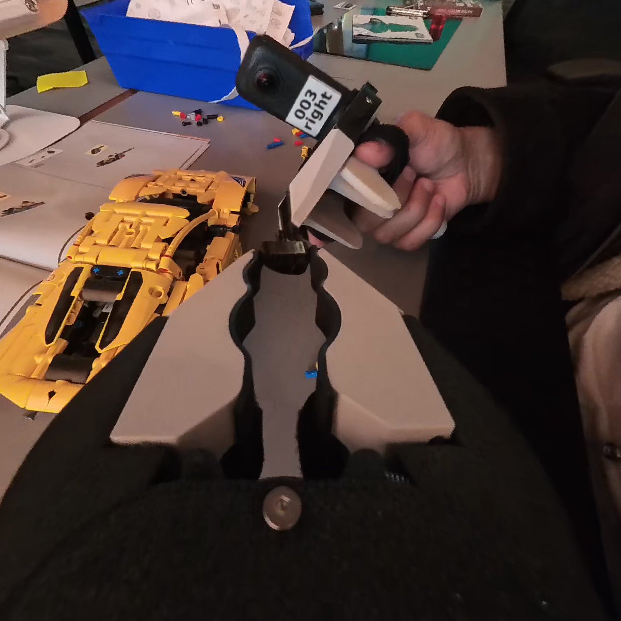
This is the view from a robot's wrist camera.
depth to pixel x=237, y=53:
400 millimeters
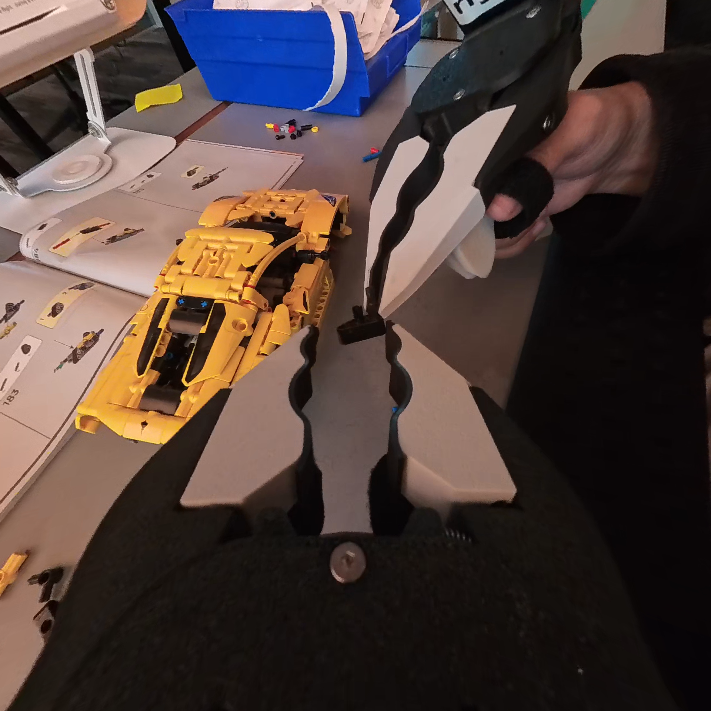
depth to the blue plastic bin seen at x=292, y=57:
382 millimeters
